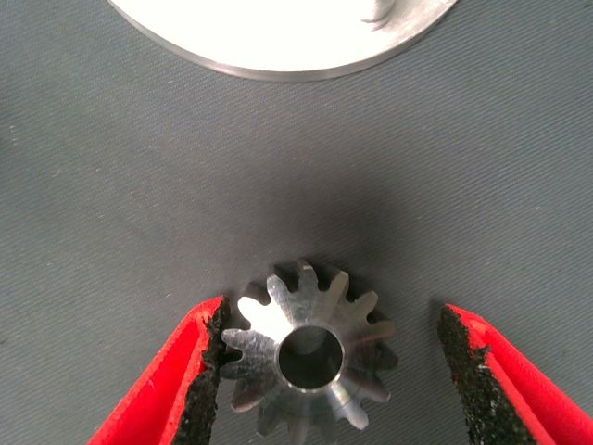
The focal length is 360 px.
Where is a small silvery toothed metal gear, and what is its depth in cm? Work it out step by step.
Position in the image: (313, 354)
Edges: (222, 333), (377, 373)
Size in pixels = √((377 - 222)² + (373 - 333)²) = 160 px
True size ≈ 4.0 cm
Depth = focal length · true size / size in pixels = 360 · 4.0 / 160 = 9.0 cm
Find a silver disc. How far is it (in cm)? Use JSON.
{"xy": [256, 39], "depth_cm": 10.0}
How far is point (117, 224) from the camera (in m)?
0.102
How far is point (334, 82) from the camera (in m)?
0.108
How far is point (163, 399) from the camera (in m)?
0.068
